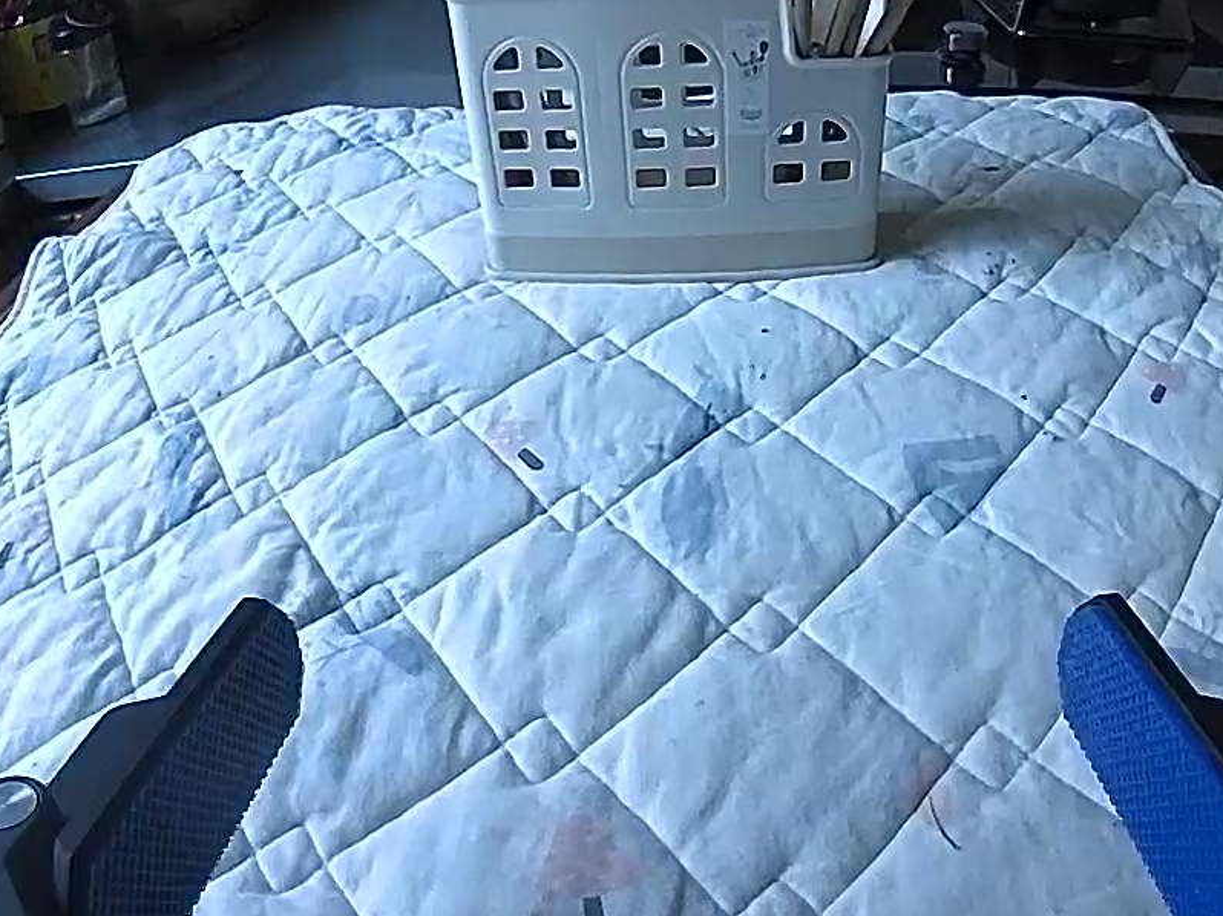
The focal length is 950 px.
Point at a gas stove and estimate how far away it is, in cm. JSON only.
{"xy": [1021, 22], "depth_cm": 81.8}
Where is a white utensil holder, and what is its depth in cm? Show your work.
Position in the image: (655, 132)
Opposite edges: (468, 122), (883, 109)
Size in the image = sqrt((883 - 468)^2 + (122 - 109)^2) = 415 px
True size ≈ 18.6 cm
Depth = focal length * true size / size in the image = 950 * 18.6 / 415 = 42.6 cm
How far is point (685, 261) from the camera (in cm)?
44.1
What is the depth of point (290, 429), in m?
0.36
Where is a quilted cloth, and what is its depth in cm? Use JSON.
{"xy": [679, 899], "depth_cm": 20.1}
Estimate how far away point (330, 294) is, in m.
0.45
